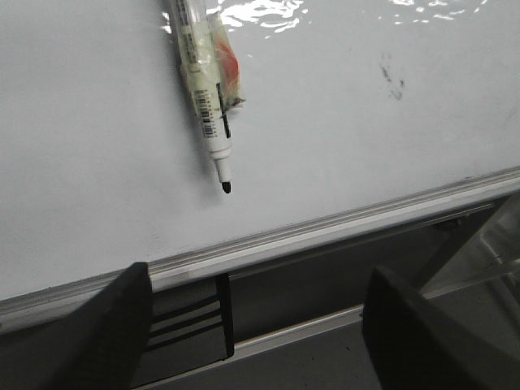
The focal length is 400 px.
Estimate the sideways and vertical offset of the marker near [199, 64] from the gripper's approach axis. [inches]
To line the gripper up with the marker near [199, 64] in its own frame, it should move 1.0 inches left and 2.2 inches up.
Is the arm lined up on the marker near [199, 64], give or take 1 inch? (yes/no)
No
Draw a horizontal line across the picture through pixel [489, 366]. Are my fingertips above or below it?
In the picture, the fingertips are above pixel [489, 366].
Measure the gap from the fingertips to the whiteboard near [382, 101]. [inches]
Measured at the fingertips, my distance to the whiteboard is 6.7 inches.
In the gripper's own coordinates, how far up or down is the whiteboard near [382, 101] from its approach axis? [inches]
The up/down move of the end effector in its own frame that lines it up with the whiteboard near [382, 101] is 1.2 inches up.
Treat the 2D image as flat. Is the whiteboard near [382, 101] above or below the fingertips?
The whiteboard near [382, 101] appears above the fingertips in the 2D image.
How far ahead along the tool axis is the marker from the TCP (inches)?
Along the tool axis, the marker sits beyond the tool tip by 3.7 inches.
